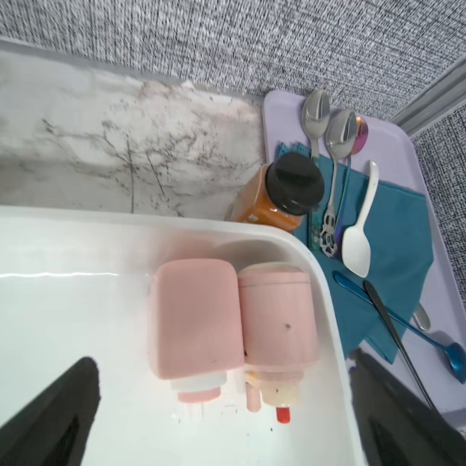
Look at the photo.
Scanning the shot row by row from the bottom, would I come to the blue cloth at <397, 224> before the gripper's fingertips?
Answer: no
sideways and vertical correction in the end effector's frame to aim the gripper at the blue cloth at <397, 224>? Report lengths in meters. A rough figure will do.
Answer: right by 0.23 m, then down by 0.07 m
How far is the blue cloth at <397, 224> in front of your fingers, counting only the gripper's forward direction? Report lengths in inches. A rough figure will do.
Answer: 10 in
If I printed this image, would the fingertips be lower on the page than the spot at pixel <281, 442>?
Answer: no
